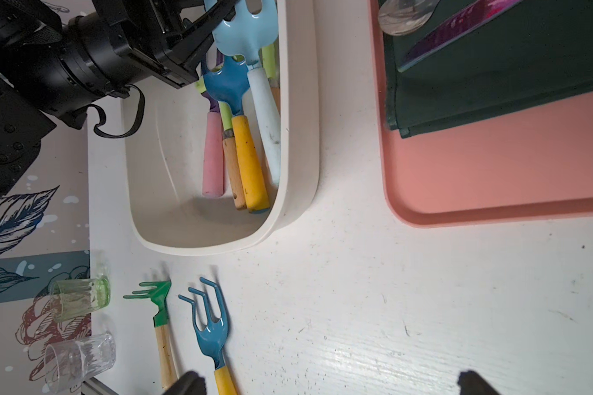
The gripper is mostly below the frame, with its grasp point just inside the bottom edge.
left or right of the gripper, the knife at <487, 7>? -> Should be right.
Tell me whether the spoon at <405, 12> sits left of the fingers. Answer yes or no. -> No
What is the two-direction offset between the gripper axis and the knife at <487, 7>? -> Go 11.7 cm to the right and 12.1 cm up.
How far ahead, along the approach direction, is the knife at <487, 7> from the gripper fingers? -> About 19.7 cm along the axis.
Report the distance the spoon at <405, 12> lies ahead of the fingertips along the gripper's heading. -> 22.1 cm ahead.
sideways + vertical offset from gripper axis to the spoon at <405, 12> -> Aligning the claw with the spoon at <405, 12> in the tool frame takes 6.1 cm to the right and 12.1 cm up.
